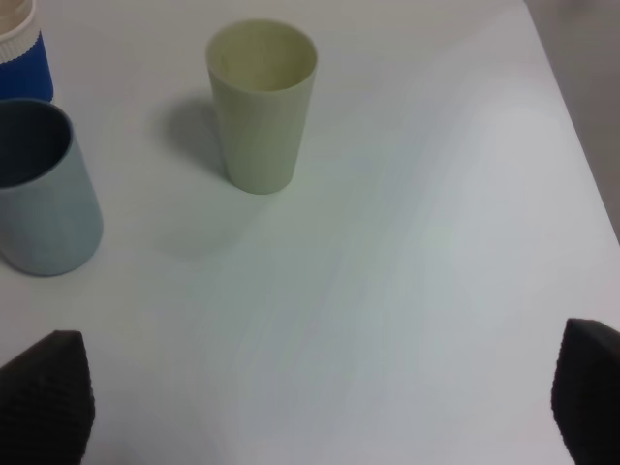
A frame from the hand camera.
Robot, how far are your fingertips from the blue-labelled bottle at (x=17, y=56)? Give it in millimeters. 395 mm
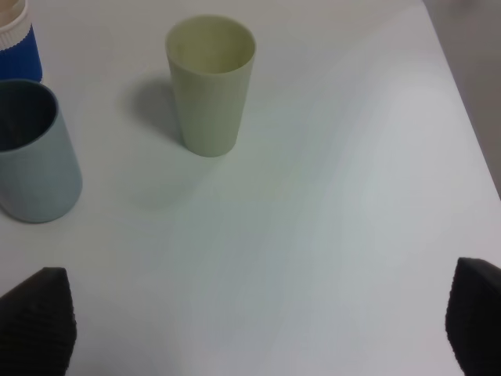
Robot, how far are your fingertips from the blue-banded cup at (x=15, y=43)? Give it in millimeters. 395 mm
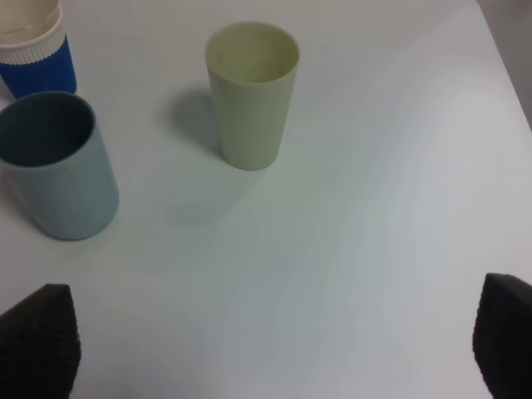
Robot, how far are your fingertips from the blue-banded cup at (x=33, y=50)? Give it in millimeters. 383 mm
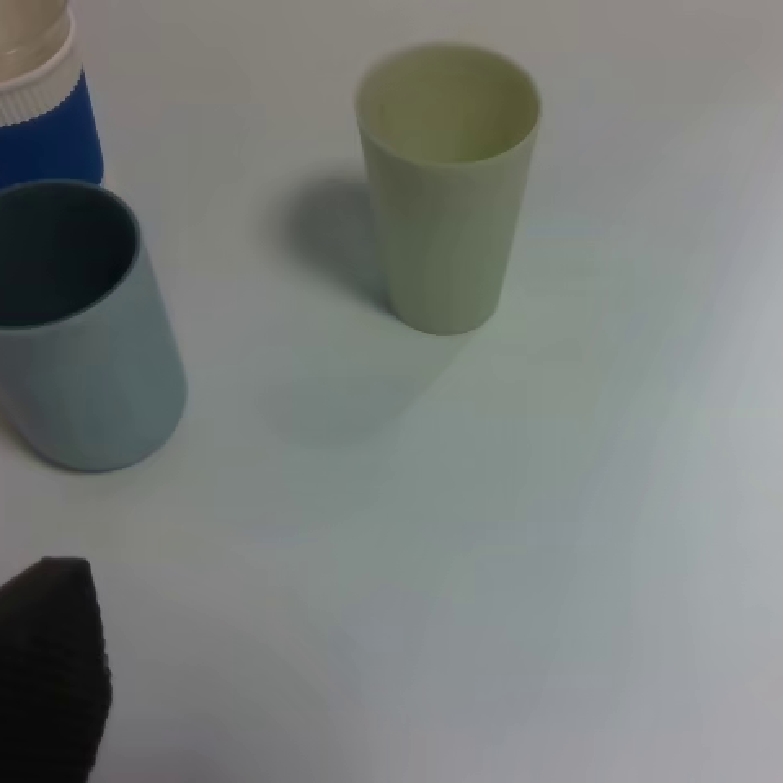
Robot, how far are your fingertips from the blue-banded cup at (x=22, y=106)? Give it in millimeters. 386 mm
